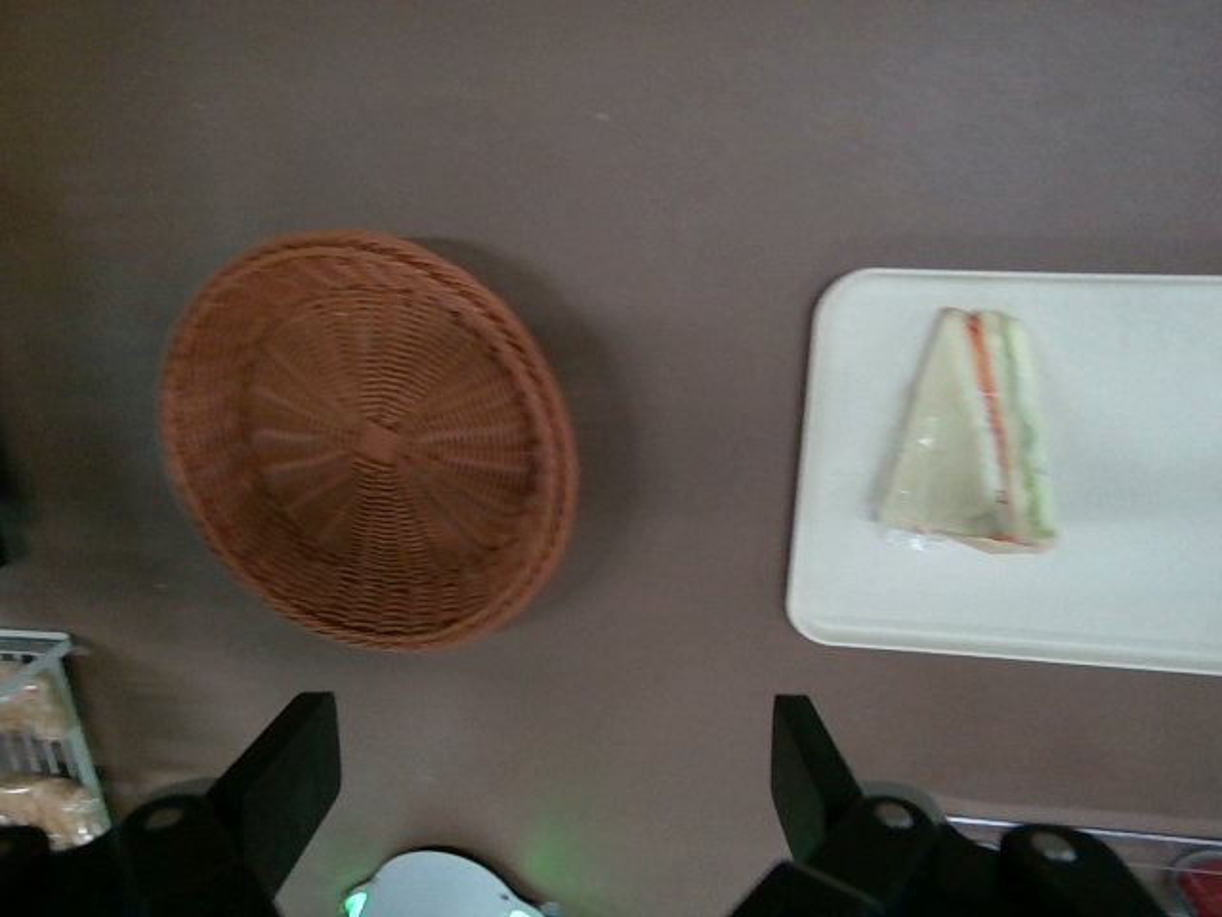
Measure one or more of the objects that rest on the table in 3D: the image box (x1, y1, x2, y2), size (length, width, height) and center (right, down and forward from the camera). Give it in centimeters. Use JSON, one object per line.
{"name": "brown wicker basket", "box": [160, 231, 577, 650], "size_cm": [28.2, 28.1, 5.9], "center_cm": [-16.1, -0.8, 51.3]}

